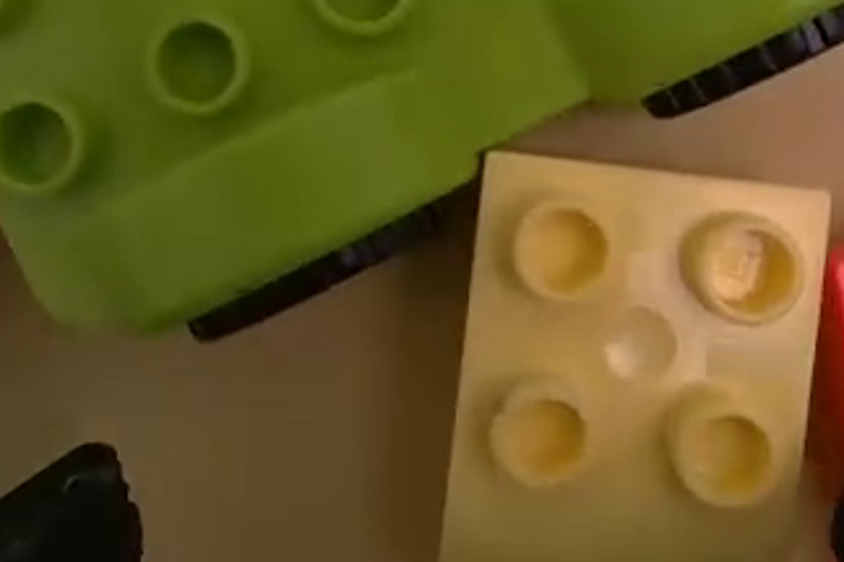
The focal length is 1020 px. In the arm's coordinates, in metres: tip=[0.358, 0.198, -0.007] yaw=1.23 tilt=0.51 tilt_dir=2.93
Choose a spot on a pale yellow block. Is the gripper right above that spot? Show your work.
Pale yellow block: pixel (644, 303)
Where the gripper would land: (483, 506)
Offset right in the picture ≈ 0.015 m
Offset up in the picture ≈ 0.019 m
Picture right, in the arm's axes = (cos(yaw), sin(yaw)) = (cos(1.23), sin(1.23)) = (0.334, 0.942)
Picture up, in the arm's axes = (-sin(yaw), cos(yaw)) = (-0.942, 0.334)
Move = offset right * picture right + offset up * picture up = 0.015 * (0.334, 0.942) + 0.019 * (-0.942, 0.334) = (-0.013, 0.020) m
Goal = tip + move = (0.358, 0.198) + (-0.013, 0.020) = (0.345, 0.218) m
Length of the move = sqrt((-0.013)^2 + 0.020^2) = 0.024 m
Lined up (within 0.02 m)? 0.024 >= 0.02, so no
